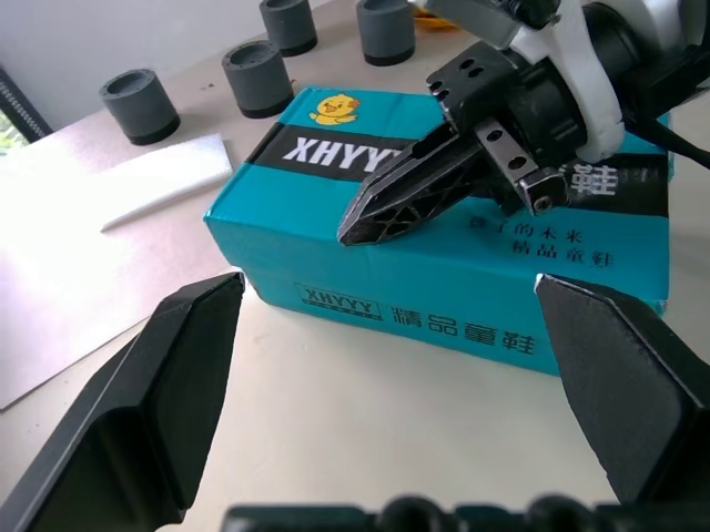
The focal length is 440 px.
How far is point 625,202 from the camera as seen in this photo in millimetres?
201

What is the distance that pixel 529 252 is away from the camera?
194mm

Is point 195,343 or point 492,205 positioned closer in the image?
point 195,343

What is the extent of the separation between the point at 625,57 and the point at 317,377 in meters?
0.21

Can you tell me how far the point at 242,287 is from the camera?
0.10 m

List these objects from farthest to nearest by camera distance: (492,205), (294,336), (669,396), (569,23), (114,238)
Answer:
(114,238) → (294,336) → (492,205) → (569,23) → (669,396)

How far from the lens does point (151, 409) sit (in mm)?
60

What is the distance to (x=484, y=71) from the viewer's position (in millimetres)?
170

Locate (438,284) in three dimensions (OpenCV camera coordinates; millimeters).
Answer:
(40, 8, 212)

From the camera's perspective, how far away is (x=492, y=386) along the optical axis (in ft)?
0.77

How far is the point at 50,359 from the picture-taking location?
314 millimetres

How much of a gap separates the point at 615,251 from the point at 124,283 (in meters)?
0.34

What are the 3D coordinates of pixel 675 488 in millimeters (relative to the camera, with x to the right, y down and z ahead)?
(47, 33, 63)

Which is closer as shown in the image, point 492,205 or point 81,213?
point 492,205

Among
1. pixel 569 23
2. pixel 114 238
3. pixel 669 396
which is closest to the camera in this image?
pixel 669 396

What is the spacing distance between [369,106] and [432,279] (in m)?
0.13

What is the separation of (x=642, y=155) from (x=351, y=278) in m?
0.16

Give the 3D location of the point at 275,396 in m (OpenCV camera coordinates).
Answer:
(-0.047, 0.077, 0.260)

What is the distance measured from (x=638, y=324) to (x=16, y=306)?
43.5 centimetres

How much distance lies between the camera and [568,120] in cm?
16.2

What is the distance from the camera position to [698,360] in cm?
6.5

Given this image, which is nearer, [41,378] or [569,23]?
[569,23]

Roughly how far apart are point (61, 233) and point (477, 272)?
398mm
